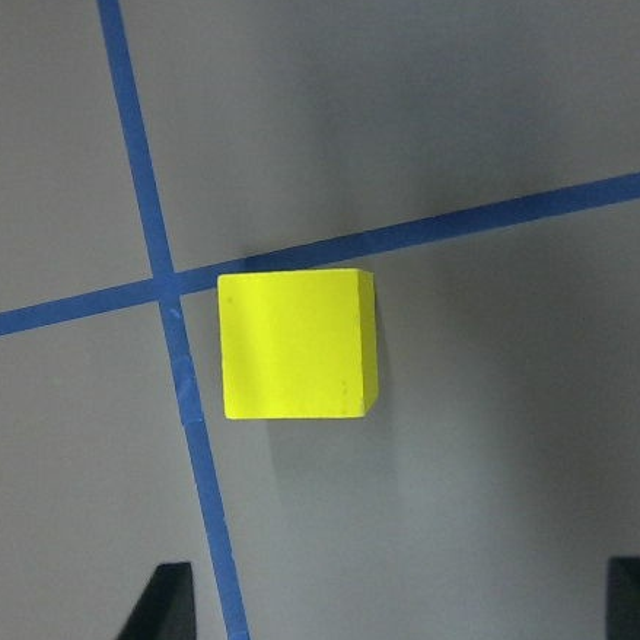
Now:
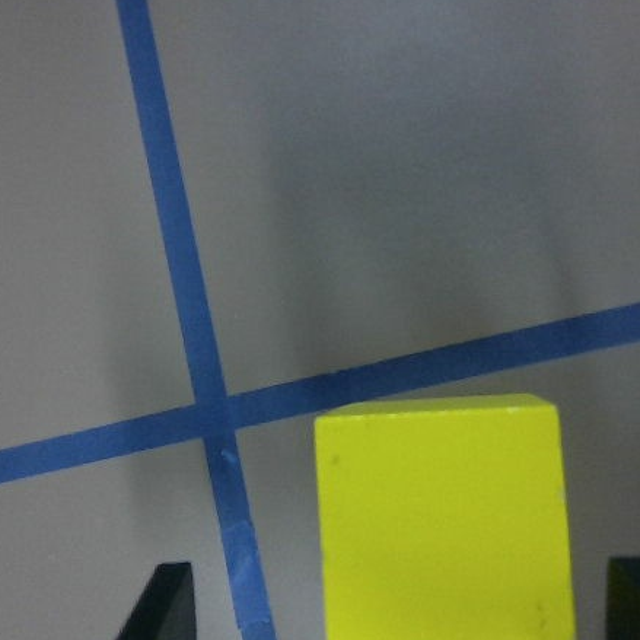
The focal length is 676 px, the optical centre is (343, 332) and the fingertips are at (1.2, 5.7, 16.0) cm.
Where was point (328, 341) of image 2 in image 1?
[244, 237]
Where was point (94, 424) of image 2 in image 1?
[81, 292]
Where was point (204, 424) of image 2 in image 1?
[159, 292]
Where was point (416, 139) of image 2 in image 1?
[308, 95]
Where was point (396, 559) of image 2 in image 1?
[264, 357]
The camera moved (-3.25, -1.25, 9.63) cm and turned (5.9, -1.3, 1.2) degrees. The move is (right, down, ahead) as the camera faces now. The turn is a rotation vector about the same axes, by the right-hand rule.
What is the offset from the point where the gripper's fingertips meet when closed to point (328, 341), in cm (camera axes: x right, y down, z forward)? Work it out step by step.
Match in image 1: (244, 237)
Lens distortion: small
Corrected for the turn = (244, 237) rotated by (-5.9, 1.3, -1.2) degrees = (259, 309)
Disparity in x = 259 − 328 = -69 px
Pixels from centre = 259 − 343 = -84 px
Depth = (focal length × move right − pixels from centre × move ahead) ÷ disparity = (676 × (-3.25) − (-84) × 9.63) ÷ (-69) = (-2197 − (-808.92)) ÷ (-69) = -1388.08 ÷ (-69) = 20.1 cm
Right of the camera = (x − centre x) × depth ÷ focal length = (328 − 343) × 20.1 ÷ 676 = -0.4 cm
Down from the camera = (y − centre y) × depth ÷ focal length = (341 − 332) × 20.1 ÷ 676 = 0.3 cm
From the fingertips = (right, down, depth) − fingertips = (-0.4, 0.3, 20.1) − (1.2, 5.7, 16.0) = (-1.6, -5.4, 4.1) cm
Between the fingers? no
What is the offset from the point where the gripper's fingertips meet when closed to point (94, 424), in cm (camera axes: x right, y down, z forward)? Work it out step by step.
Match in image 1: (81, 292)
Lens distortion: small
Corrected for the turn = (81, 292) rotated by (-5.9, 1.3, -1.2) degrees = (99, 367)
Disparity in y = 367 − 424 = -57 px
Pixels from centre = 367 − 332 = 35 px
Depth = (focal length × move down − pixels from centre × move ahead) ÷ disparity = (676 × (-1.25) − 35 × 9.63) ÷ (-57) = (-845 − 337.05) ÷ (-57) = -1182.05 ÷ (-57) = 20.7 cm
Right of the camera = (x − centre x) × depth ÷ focal length = (94 − 343) × 20.7 ÷ 676 = -7.6 cm
Down from the camera = (y − centre y) × depth ÷ focal length = (424 − 332) × 20.7 ÷ 676 = 2.8 cm
From the fingertips = (right, down, depth) − fingertips = (-7.6, 2.8, 20.7) − (1.2, 5.7, 16.0) = (-8.8, -2.9, 4.7) cm
Between the fingers? no
